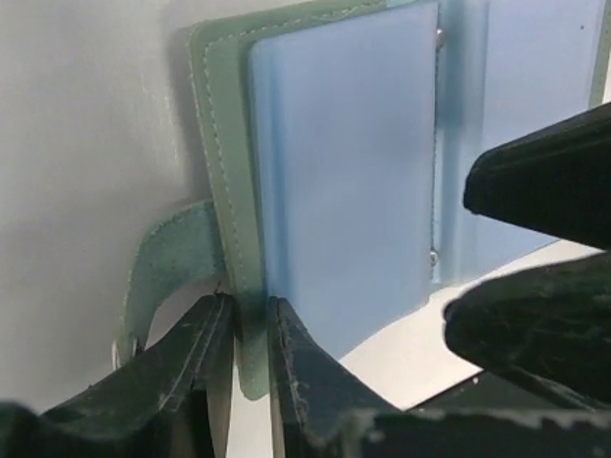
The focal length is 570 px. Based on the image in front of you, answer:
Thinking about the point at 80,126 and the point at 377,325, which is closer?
the point at 80,126

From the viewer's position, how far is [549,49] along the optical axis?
178 mm

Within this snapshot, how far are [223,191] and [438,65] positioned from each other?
0.241 ft

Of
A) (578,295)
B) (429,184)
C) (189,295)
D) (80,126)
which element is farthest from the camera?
(429,184)

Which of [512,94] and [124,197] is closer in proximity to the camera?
[124,197]

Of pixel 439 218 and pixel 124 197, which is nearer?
pixel 124 197

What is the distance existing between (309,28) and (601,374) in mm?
94

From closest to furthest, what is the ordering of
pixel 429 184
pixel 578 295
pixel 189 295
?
pixel 578 295 < pixel 189 295 < pixel 429 184

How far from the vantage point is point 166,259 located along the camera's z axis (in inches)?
5.42

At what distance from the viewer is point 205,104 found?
0.13m

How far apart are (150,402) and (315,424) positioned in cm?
2.4

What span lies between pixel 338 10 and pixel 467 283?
10.1cm

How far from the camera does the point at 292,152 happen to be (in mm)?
137

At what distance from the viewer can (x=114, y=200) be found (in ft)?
0.44

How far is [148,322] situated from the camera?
141mm

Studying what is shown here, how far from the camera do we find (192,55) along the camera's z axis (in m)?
0.12

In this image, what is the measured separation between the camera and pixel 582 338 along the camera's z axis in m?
0.08

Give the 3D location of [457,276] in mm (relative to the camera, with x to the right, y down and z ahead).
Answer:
(49, 16, 189)

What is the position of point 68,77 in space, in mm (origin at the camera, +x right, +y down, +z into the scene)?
(-52, -33, 119)

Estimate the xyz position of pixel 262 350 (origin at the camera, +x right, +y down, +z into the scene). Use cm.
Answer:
(-1.2, 3.3, 15.5)

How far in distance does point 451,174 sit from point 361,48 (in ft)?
0.17

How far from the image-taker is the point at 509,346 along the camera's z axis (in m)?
0.09

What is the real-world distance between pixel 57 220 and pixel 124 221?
16 mm
